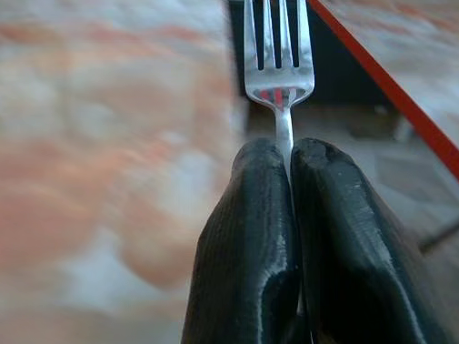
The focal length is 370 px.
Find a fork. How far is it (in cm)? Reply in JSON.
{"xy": [278, 87], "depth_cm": 12.1}
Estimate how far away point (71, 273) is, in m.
0.163
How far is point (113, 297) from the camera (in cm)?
15.5
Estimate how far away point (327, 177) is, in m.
0.070
